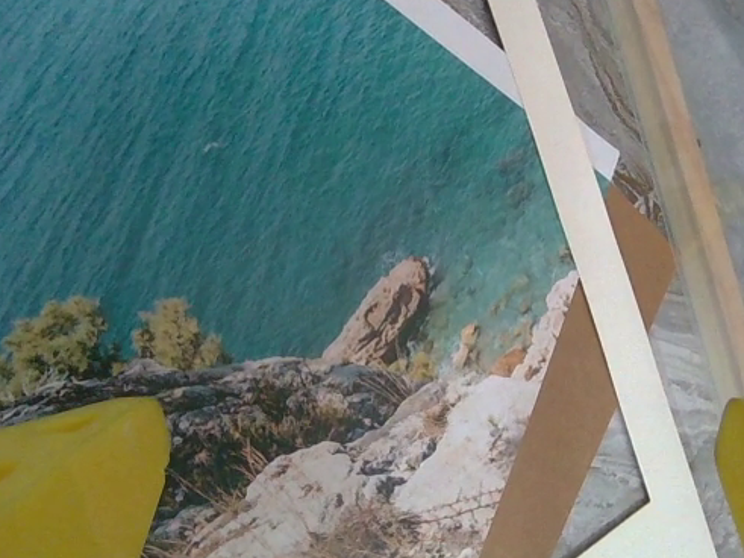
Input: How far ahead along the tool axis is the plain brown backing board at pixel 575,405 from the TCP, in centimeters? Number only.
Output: 9.9
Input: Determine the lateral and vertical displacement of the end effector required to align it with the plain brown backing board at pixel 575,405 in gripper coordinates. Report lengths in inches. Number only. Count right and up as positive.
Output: 2.0, -3.5
